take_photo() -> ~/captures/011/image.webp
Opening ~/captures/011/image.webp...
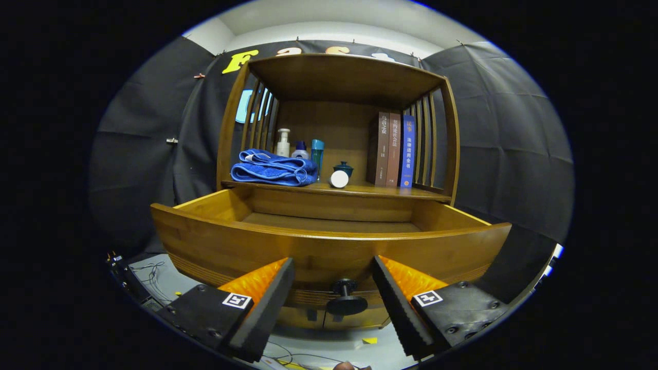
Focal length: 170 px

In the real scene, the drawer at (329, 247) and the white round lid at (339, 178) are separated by 238 millimeters, point to point.
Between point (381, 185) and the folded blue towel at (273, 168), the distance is 313 millimeters.
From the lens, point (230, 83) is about 817 millimeters away.
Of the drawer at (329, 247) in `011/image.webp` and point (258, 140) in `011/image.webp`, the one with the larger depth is point (258, 140) in `011/image.webp`.
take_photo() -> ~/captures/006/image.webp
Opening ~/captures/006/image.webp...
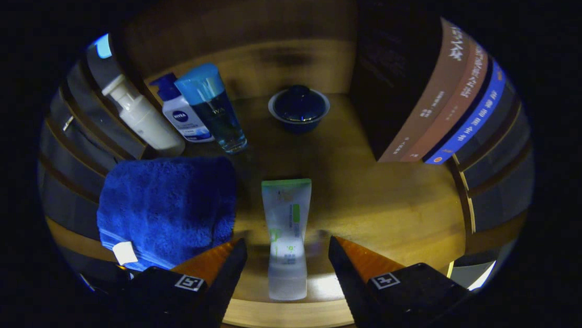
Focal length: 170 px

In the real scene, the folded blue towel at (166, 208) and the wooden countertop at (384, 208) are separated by 233 millimeters, point to point.
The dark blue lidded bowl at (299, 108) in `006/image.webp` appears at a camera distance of 192 millimeters.
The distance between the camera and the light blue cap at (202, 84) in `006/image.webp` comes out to 120 millimeters.
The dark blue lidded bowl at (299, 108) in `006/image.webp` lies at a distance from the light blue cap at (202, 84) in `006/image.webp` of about 112 millimeters.
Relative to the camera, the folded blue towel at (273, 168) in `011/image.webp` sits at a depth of 333 millimeters.
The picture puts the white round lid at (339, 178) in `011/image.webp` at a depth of 362 millimeters.
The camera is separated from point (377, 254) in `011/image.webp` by 144 millimeters.
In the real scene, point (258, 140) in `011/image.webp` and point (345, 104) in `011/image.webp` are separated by 397 millimeters, point to point.
